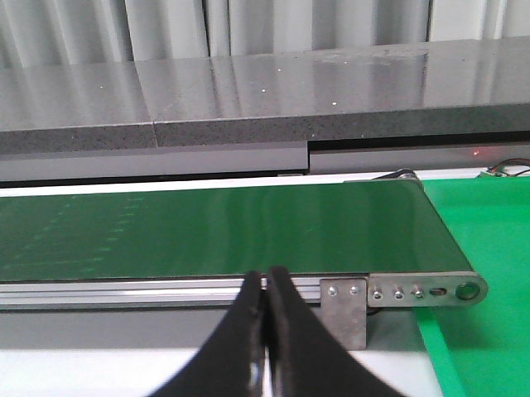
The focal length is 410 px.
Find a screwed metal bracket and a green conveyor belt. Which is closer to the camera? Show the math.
Screwed metal bracket: pixel (343, 295), depth ≈ 29.9 cm
Green conveyor belt: pixel (484, 211), depth ≈ 48.1 cm
Depths: 29.9 < 48.1
Answer: screwed metal bracket
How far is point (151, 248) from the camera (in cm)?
34.6
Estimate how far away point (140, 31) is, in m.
1.177
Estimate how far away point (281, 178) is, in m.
0.619
